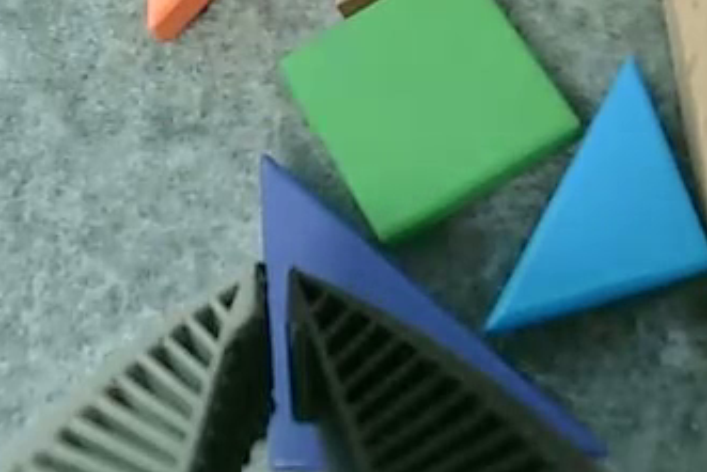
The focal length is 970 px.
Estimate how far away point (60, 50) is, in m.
0.17
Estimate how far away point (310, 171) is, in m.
0.16
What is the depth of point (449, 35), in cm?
14.9
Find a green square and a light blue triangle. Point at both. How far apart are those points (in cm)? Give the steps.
Green square: pixel (428, 99), depth ≈ 14.8 cm
Light blue triangle: pixel (618, 233), depth ≈ 13.6 cm
Gap across the image ≈ 3.2 cm
Depth gap = 14.8 − 13.6 = 1.2 cm
Total distance = √(gap across the image² + depth gap²) = √(3.2² + 1.2²) = 3.4 cm
